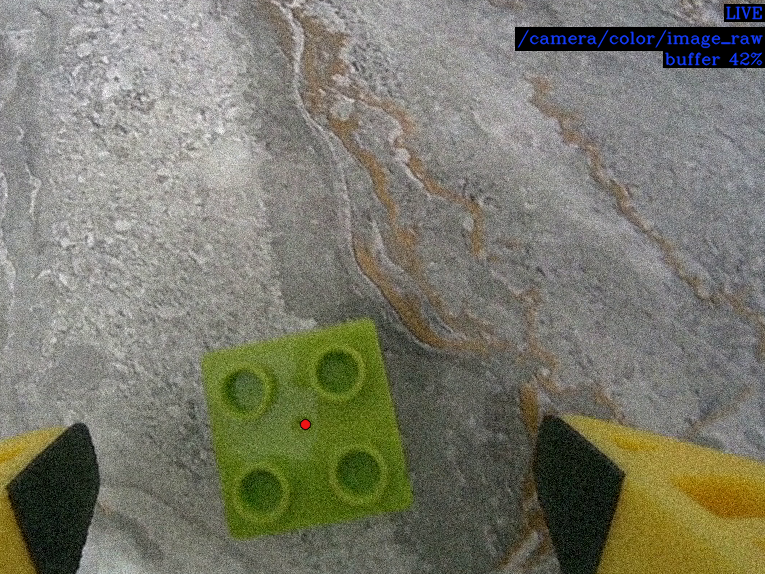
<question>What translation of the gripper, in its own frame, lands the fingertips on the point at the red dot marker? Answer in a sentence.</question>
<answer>The hand-frame displacement from the fingertips to the point at the red dot marker is 0.1 centimetres to the left, 0.2 centimetres up and 0.3 centimetres forward.</answer>
